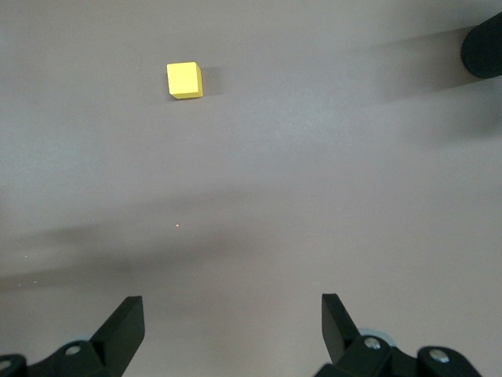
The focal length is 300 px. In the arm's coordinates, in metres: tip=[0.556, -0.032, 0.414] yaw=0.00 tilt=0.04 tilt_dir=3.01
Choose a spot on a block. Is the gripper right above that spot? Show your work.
Block: at (184, 80)
Spot straight below the gripper: (253, 196)
Error right in the picture: about -0.111 m
Error up in the picture: about 0.203 m
Picture right, in the arm's axes = (cos(yaw), sin(yaw)) = (cos(0.00), sin(0.00)) = (1.000, 0.000)
Picture up, in the arm's axes = (-sin(yaw), cos(yaw)) = (0.000, 1.000)
Move = error right * picture right + error up * picture up = -0.111 * (1.000, 0.000) + 0.203 * (0.000, 1.000) = (-0.111, 0.203) m
Target = tip + move = (0.556, -0.032) + (-0.111, 0.203) = (0.445, 0.171) m
Distance to move = sqrt((-0.111)^2 + 0.203^2) = 0.231 m
Lined up (within 0.02 m)? 0.231 >= 0.02, so no
